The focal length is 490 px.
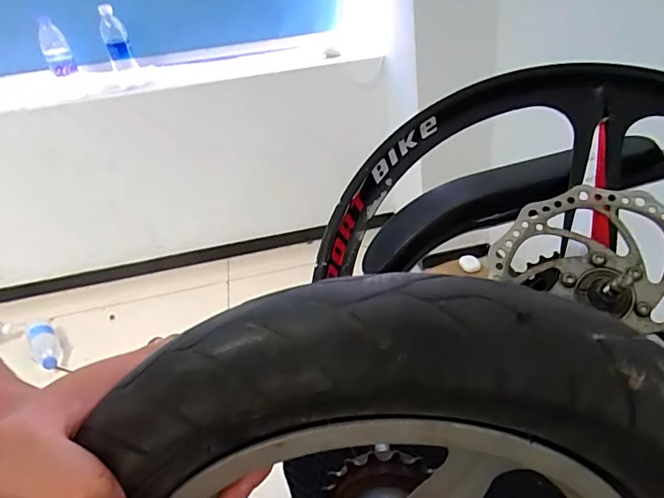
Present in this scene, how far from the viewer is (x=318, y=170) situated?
1.421 m

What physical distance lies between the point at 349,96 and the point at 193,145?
1.590 ft

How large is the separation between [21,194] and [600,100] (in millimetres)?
1547

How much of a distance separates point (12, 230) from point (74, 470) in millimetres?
1583

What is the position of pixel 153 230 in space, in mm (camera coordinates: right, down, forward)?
(-555, -57, 1573)

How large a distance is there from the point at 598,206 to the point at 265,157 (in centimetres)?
121.1

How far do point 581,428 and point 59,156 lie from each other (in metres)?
1.609

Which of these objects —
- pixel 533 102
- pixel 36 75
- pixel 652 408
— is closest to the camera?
pixel 652 408

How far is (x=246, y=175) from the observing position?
58.65 inches

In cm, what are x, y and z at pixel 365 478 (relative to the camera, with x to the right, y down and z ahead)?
(1.7, 11.5, 24.1)

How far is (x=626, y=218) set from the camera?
0.325m

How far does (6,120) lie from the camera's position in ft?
4.673

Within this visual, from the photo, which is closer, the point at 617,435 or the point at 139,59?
the point at 617,435

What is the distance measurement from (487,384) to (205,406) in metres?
0.084

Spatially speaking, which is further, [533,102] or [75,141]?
[75,141]

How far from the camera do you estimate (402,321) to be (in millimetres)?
144

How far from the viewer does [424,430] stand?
0.159 meters

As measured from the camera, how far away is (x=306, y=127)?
1.383 m

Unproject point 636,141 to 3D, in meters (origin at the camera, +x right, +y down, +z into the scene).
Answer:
(0.271, -0.095, 0.424)

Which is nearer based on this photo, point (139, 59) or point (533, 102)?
point (533, 102)

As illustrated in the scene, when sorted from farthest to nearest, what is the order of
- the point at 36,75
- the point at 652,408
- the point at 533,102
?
the point at 36,75
the point at 533,102
the point at 652,408

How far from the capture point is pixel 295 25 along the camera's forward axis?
1.456 metres

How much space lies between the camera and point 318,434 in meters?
0.162
